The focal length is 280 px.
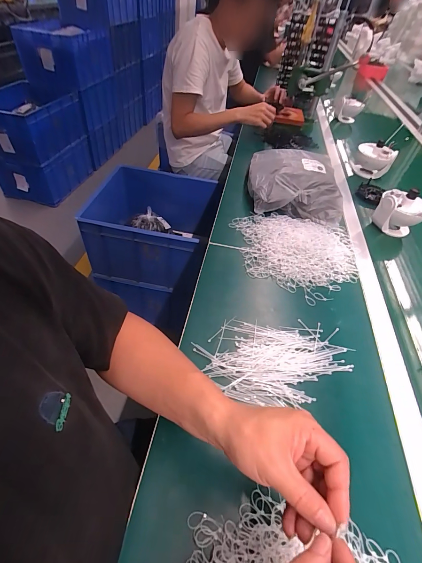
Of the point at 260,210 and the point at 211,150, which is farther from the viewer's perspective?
the point at 211,150

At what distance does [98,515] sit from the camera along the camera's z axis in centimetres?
27.2

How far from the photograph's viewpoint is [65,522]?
233 mm

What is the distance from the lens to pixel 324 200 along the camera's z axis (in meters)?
0.76

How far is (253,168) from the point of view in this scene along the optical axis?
85.8 centimetres

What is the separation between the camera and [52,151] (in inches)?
64.44

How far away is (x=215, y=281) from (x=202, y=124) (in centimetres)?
78.1

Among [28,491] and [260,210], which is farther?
[260,210]

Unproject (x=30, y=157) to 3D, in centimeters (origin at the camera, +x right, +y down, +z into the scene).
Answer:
(-102.5, -70.9, 157.3)

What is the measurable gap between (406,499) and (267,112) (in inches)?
43.59

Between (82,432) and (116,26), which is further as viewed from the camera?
(116,26)

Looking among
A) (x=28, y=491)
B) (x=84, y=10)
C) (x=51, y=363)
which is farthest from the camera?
(x=84, y=10)

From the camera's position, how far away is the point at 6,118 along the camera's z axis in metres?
1.43

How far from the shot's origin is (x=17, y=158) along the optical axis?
5.244ft

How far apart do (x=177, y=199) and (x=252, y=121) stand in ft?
1.45

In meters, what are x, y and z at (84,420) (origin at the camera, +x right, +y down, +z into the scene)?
(-0.117, 0.128, 0.264)

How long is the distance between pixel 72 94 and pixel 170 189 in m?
1.06

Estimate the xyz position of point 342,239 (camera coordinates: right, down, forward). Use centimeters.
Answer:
(33.0, -10.8, 71.7)

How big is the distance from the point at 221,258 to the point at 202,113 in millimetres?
729

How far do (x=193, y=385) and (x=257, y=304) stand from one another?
0.27m

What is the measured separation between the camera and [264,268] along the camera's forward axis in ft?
2.06

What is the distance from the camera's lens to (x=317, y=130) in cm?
121.7

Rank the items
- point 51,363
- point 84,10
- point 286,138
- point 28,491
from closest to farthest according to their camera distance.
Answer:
point 28,491 → point 51,363 → point 286,138 → point 84,10
